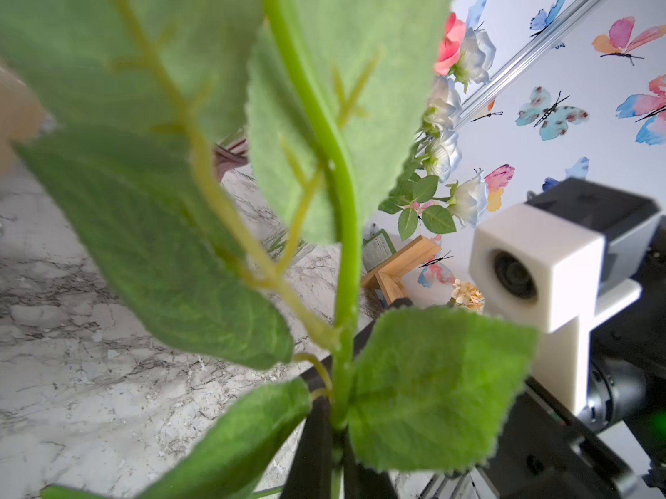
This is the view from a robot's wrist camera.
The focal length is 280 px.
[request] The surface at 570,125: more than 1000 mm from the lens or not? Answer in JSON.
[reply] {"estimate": false}
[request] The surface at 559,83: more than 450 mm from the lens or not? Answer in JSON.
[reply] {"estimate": true}
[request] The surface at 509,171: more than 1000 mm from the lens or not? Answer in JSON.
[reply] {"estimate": false}
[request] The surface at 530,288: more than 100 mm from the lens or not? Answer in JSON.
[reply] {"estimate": false}
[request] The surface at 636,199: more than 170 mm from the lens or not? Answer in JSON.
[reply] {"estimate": false}
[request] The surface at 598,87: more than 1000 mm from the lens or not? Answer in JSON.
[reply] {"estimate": false}
